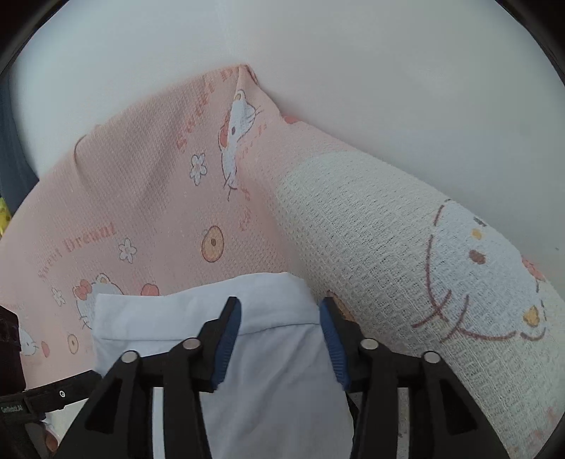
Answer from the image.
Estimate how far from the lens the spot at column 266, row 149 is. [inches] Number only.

10.5

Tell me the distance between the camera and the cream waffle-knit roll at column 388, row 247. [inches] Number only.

5.1

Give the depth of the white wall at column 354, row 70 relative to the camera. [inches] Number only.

7.5

